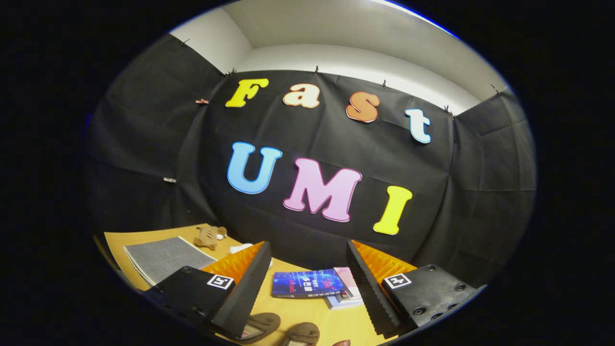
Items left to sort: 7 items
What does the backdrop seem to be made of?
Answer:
It seems to be made of fabric.
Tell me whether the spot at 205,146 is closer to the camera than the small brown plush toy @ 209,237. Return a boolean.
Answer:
False
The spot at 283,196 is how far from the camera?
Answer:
About 33.0 inches
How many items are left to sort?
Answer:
There are 7 items left to sort.
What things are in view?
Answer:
Colourful letters, black curtain, table, books, gripper jaws.
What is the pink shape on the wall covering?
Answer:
It is a letter M.
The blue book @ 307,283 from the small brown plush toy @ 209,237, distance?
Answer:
About 20.9 inches
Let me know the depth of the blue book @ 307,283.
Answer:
About 18.6 inches
